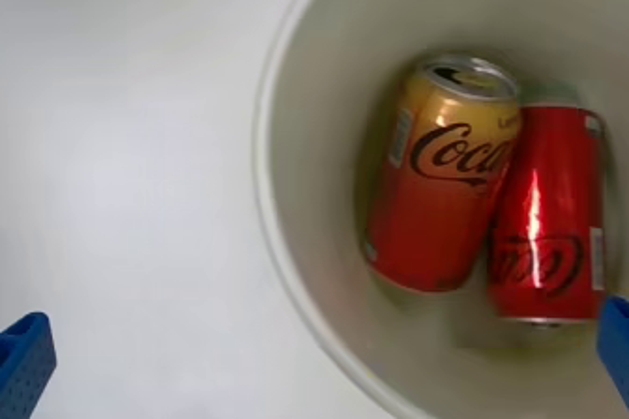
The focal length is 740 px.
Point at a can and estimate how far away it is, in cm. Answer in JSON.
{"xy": [440, 169], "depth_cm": 35.2}
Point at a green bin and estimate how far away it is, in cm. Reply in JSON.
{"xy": [317, 128], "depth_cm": 31.1}
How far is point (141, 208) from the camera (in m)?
0.486
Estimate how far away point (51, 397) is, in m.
0.457
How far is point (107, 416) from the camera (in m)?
0.451
